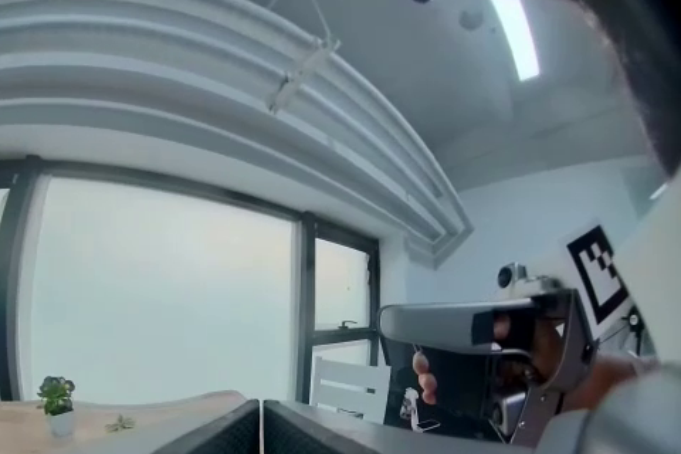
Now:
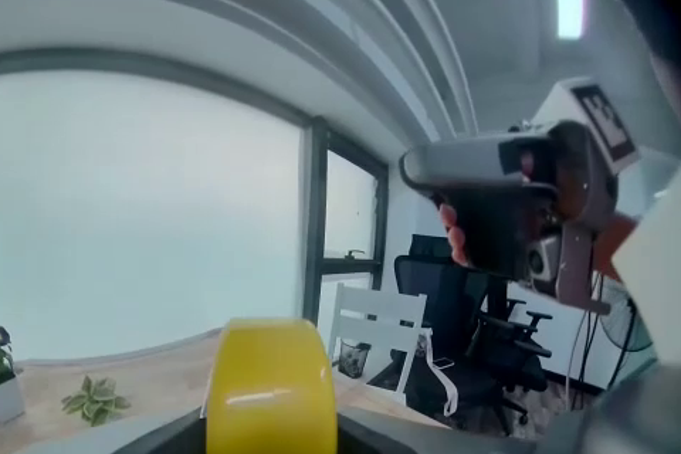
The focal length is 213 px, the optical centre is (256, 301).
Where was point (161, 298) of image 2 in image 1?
[173, 364]
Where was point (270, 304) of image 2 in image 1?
[265, 372]
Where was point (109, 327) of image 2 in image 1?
[131, 383]
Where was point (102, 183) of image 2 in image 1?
[134, 275]
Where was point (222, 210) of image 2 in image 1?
[224, 296]
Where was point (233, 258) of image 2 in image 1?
[233, 334]
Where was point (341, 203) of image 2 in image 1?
[331, 281]
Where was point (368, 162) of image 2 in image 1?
[357, 241]
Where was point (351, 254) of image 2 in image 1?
[344, 325]
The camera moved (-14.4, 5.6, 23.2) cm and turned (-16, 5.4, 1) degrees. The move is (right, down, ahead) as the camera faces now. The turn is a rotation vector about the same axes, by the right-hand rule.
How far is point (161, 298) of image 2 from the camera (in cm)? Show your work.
In image 1: (173, 364)
Lens distortion: small
With the camera's turn undone = (173, 364) rotated by (16, -5.4, -1) degrees = (154, 306)
Parallax in y = 306 - 298 = 8 px, too small to triangulate
Depth by eye ≈ 85.8 cm
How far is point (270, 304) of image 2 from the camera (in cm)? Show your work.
In image 1: (265, 372)
Lens distortion: small
With the camera's turn undone = (265, 372) rotated by (16, -5.4, -1) degrees = (246, 310)
Parallax in x = 246 - 270 = -24 px
Pixels from centre = 246 - 256 = -10 px
Depth = (focal length · move right - pixels from centre · move ahead) / parallax = (213 · (-14.4) - (-10) · 23.2) / (-24) = (-3067.2 - (-232)) / (-24) = -2835.2 / (-24) = 118.1 cm
